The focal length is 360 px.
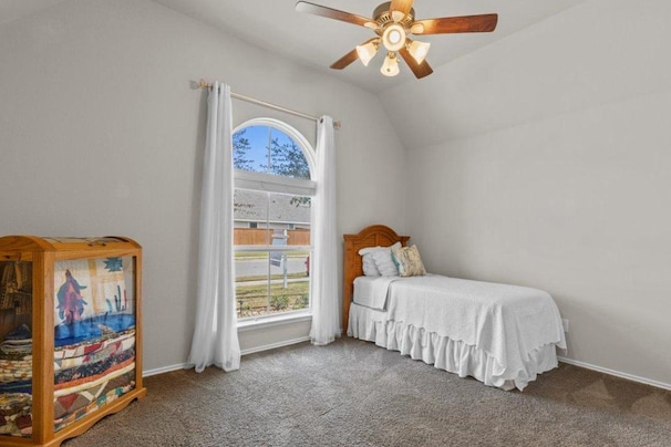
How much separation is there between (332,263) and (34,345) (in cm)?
249

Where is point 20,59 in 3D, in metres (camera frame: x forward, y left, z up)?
(2.37, 2.04, 1.07)

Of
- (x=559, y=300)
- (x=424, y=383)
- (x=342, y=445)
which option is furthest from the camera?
(x=559, y=300)

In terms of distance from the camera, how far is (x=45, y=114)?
2.46m

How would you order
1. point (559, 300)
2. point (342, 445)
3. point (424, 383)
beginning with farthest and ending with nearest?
point (559, 300) > point (424, 383) > point (342, 445)

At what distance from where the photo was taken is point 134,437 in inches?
79.6

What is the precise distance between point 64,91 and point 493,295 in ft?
11.6

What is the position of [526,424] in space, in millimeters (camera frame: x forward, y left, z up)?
(2183, -1176, -1236)

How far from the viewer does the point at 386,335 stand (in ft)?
11.9

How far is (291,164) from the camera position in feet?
12.7

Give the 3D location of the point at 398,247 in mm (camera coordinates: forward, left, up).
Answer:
(4126, -725, -275)

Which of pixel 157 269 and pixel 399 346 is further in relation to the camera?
pixel 399 346

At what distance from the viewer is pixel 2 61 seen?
2320 mm

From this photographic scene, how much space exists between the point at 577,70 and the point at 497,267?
2021mm

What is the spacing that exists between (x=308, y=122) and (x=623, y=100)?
9.50 feet

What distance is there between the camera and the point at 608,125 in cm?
311

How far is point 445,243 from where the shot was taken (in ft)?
14.6

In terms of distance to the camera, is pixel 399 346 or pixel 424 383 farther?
pixel 399 346

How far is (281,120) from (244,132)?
0.41 m

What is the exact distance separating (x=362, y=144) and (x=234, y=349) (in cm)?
273

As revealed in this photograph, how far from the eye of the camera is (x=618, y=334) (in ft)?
9.88

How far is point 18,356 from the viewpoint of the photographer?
1.90m

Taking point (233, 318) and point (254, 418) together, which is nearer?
point (254, 418)
